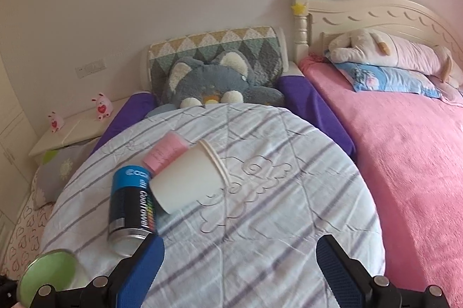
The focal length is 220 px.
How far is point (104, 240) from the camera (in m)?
0.26
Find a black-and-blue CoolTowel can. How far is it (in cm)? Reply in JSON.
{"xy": [132, 209], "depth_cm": 23.0}
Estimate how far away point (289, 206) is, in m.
0.28
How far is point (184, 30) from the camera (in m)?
0.98
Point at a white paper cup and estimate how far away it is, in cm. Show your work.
Location: (198, 172)
Edge pixels: (160, 205), (219, 159)
Size in pixels = √((219 − 160)² + (205 − 159)²) = 75 px
True size ≈ 9.4 cm
Distance from the camera = focal length × true size ÷ size in pixels = 220 × 9.4 ÷ 75 = 27.6 cm
